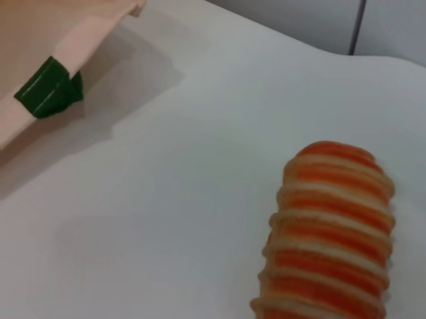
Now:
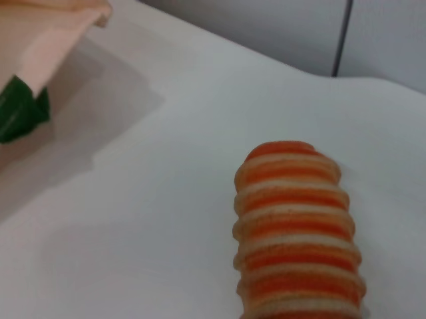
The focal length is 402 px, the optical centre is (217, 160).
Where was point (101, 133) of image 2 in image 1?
[128, 108]
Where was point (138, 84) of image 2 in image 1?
[162, 62]
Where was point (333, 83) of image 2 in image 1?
[351, 59]
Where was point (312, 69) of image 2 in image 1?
[330, 48]
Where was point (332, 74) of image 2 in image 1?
[349, 52]
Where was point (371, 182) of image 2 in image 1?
[385, 151]
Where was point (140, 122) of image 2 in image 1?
[165, 98]
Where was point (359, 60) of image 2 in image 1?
[376, 38]
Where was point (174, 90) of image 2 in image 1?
[197, 68]
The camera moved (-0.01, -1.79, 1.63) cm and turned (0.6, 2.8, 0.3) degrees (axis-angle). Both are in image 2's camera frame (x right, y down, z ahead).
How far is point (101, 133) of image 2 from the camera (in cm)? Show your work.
Match in image 1: (128, 108)
Lens distortion: small
Corrected for the turn = (128, 108) rotated by (-0.6, -2.8, -0.3) degrees = (107, 112)
Disparity in y = 112 - 133 = -21 px
Pixels from centre = 112 - 160 = -48 px
Depth = (focal length * move down - pixels from centre * move ahead) / disparity = (402 * (-1.79) - (-48) * 1.63) / (-21) = (-719.58 - (-78.24)) / (-21) = -641.34 / (-21) = 30.5 cm
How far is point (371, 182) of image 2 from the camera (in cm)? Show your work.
Match in image 1: (385, 151)
Lens distortion: small
Corrected for the turn = (385, 151) rotated by (-0.6, -2.8, -0.3) degrees = (362, 155)
Disparity in y = 155 - 182 = -27 px
Pixels from centre = 155 - 160 = -5 px
Depth = (focal length * move down - pixels from centre * move ahead) / disparity = (402 * (-1.79) - (-5) * 1.63) / (-27) = (-719.58 - (-8.15)) / (-27) = -711.43 / (-27) = 26.3 cm
